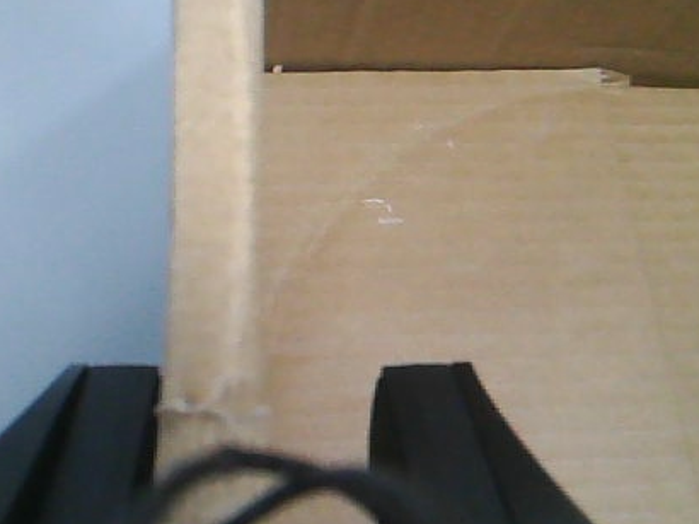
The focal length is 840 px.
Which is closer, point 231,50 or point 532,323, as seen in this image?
point 231,50

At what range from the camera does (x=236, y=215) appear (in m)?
0.095

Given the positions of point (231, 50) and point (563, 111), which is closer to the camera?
point (231, 50)

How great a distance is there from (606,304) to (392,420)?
0.776 ft

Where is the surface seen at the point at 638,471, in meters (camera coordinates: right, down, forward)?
(0.093, 0.067, 0.299)

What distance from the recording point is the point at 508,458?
0.308 ft

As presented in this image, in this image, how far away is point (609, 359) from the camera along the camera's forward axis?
31.3cm

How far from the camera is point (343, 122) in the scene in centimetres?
31.0

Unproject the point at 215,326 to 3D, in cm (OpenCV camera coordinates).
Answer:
(-1.4, 0.7, 9.1)

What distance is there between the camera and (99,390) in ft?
0.330

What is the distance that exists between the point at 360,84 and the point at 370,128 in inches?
0.72

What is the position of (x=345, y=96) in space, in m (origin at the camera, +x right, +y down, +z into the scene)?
(-0.001, -0.061, 0.313)

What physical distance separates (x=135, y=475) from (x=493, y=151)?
0.806ft

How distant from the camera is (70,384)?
0.101 m

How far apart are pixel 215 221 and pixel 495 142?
0.234 meters

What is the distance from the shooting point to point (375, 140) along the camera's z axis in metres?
0.309

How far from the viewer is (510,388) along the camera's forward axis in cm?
29.9

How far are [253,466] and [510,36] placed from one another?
0.249m

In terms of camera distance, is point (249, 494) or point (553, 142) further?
point (553, 142)

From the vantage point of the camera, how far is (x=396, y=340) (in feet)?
0.956

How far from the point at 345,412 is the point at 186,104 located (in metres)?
0.199
